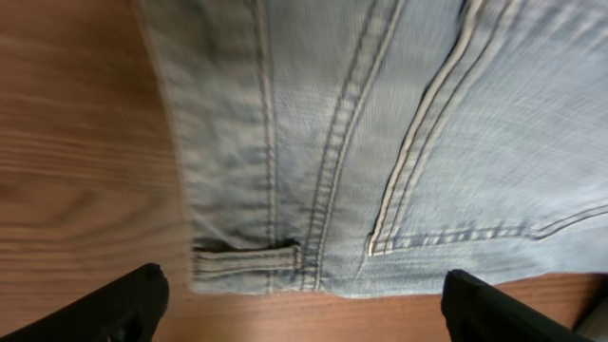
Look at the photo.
Find: distance between gripper tips and the denim at (389, 123). Use meters. Format: JSON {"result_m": 0.087}
